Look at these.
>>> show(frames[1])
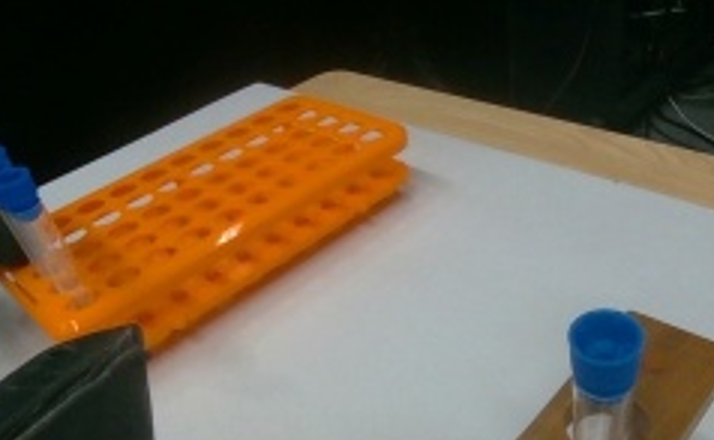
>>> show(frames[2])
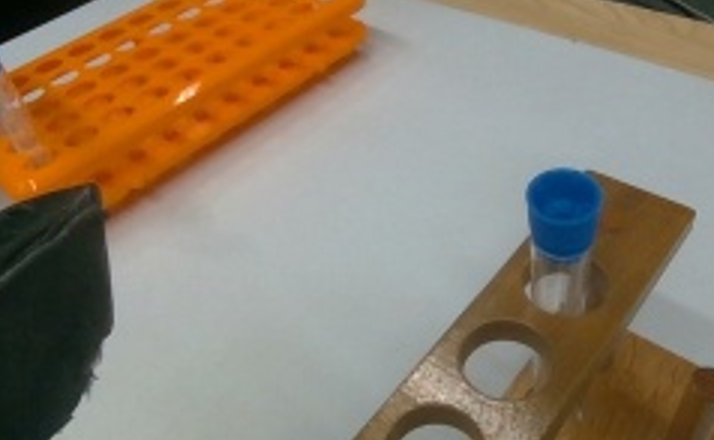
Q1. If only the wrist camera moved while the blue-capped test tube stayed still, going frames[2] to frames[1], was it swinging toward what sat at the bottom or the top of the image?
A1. the top

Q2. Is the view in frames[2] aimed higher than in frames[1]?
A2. no

